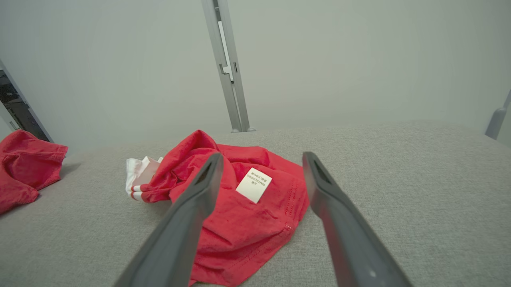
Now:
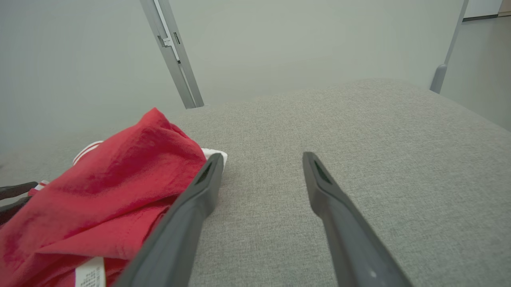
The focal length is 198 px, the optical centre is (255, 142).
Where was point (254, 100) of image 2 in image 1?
[306, 131]
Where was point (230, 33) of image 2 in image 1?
[283, 66]
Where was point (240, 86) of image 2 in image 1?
[285, 114]
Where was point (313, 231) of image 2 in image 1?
hidden
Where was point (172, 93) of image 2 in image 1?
[222, 115]
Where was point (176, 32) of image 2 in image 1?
[236, 62]
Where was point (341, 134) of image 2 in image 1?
[401, 177]
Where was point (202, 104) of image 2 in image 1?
[247, 127]
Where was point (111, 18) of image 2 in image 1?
[182, 47]
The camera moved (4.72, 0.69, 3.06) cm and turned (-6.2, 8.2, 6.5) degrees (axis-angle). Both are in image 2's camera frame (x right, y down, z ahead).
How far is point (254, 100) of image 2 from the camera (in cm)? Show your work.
Same point in image 1: (306, 131)
Lens distortion: small
With the camera's turn undone = (306, 131) rotated by (6.2, -8.2, -6.5) degrees = (274, 106)
Parallax in x = 274 - 254 = 20 px
Pixels from centre = 274 - 255 = 19 px
Depth = (focal length * move right - pixels from centre * move ahead) / parallax = (198 * 4.72 - 19 * 3.06) / 20 = (934.56 - 58.14) / 20 = 876.42 / 20 = 43.8 cm
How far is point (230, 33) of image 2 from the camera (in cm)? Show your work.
Same point in image 1: (283, 66)
Lens distortion: small
With the camera's turn undone = (283, 66) rotated by (6.2, -8.2, -6.5) degrees = (245, 40)
Parallax in x = 245 - 230 = 15 px
Pixels from centre = 245 - 255 = -10 px
Depth = (focal length * move right - pixels from centre * move ahead) / parallax = (198 * 4.72 - (-10) * 3.06) / 15 = (934.56 - (-30.6)) / 15 = 965.16 / 15 = 64.3 cm
